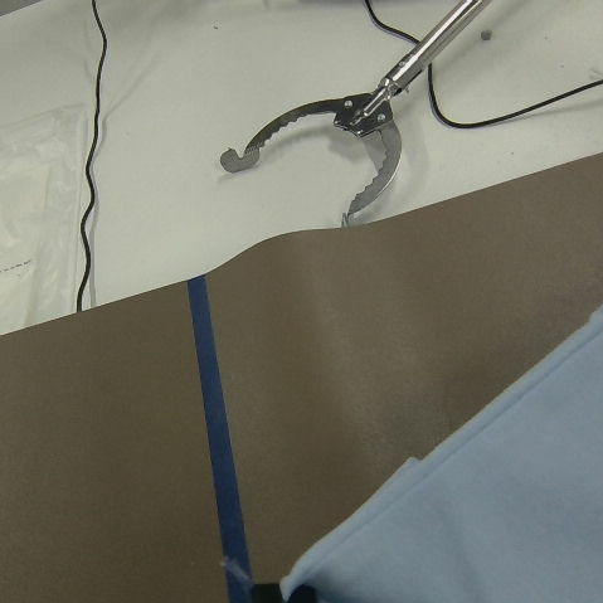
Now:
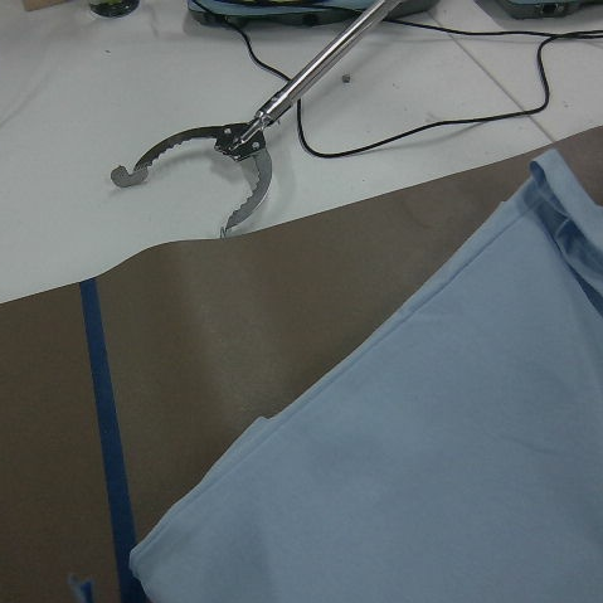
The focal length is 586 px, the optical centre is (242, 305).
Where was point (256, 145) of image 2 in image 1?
[381, 117]
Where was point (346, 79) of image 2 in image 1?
[486, 36]
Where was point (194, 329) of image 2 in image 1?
[318, 336]
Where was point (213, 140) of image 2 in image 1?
[332, 115]
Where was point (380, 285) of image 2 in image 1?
[556, 283]
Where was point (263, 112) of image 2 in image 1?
[390, 80]
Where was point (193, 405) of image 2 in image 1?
[319, 431]
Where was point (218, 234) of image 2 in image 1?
[339, 222]
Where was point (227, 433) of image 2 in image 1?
[362, 468]
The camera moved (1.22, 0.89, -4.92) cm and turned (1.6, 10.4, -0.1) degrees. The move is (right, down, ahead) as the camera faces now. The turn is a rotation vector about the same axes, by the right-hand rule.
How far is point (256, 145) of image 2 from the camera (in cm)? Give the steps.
Same point in image 1: (381, 117)
Lens distortion: small
Corrected for the turn = (381, 117) rotated by (-1.6, -10.4, 0.1) degrees = (272, 140)
Parallax in x = 272 - 256 = 16 px
Pixels from centre = 272 - 242 = 30 px
Depth = (focal length · move right - pixels from centre · move ahead) / parallax = (586 · 1.22 - 30 · (-4.92)) / 16 = (714.92 - (-147.6)) / 16 = 862.52 / 16 = 53.9 cm
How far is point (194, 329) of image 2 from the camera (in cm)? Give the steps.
Same point in image 1: (318, 336)
Lens distortion: small
Corrected for the turn = (318, 336) rotated by (-1.6, -10.4, 0.1) degrees = (211, 352)
Parallax in y = 352 - 329 = 23 px
Pixels from centre = 352 - 305 = 47 px
Depth = (focal length · move down - pixels from centre · move ahead) / parallax = (586 · 0.89 - 47 · (-4.92)) / 23 = (521.54 - (-231.24)) / 23 = 752.78 / 23 = 32.7 cm
